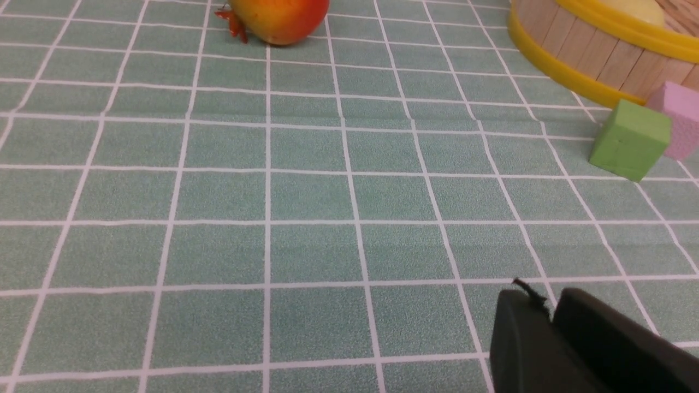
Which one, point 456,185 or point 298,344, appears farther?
point 456,185

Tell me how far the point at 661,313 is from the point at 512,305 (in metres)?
0.198

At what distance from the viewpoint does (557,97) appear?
14.84 inches

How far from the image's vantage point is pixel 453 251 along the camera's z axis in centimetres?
26.0

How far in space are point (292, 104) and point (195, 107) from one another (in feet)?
0.201

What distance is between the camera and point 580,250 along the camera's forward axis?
27.4 cm

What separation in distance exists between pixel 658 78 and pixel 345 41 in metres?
0.228

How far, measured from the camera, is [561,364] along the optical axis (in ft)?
0.282

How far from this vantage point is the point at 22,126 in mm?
275

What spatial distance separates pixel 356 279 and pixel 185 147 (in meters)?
0.128

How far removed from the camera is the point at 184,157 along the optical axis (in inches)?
10.94

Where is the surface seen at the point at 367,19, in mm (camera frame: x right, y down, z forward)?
(13, -155, 420)

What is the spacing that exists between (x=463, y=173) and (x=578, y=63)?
5.96 inches

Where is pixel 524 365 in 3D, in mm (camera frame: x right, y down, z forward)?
(30, 28, 85)

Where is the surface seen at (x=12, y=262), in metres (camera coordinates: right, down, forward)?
(-0.151, 0.027, 0.220)

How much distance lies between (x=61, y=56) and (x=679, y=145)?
41.6cm

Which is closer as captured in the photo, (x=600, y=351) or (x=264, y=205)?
(x=600, y=351)

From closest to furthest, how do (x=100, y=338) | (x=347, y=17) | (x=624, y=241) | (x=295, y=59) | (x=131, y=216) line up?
(x=100, y=338)
(x=131, y=216)
(x=624, y=241)
(x=295, y=59)
(x=347, y=17)

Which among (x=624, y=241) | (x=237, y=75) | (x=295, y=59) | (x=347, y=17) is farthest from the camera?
(x=347, y=17)

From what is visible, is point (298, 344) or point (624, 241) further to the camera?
point (624, 241)

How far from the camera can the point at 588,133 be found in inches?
13.75

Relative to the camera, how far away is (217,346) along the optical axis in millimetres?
208

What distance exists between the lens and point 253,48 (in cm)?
36.4
